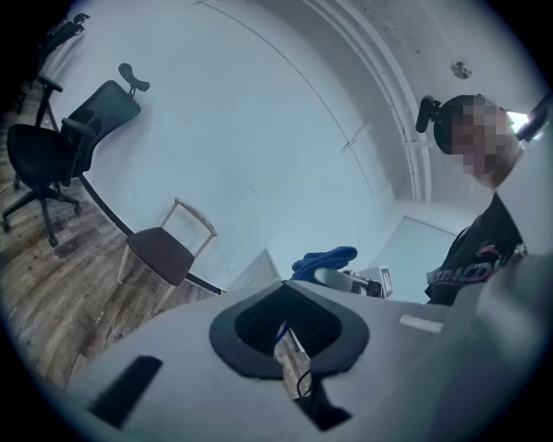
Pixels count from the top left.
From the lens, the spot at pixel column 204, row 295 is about 109 cm away.
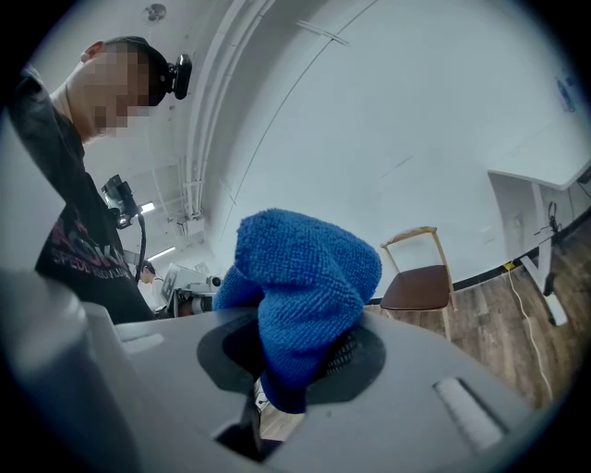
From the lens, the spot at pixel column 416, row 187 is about 73 cm away.
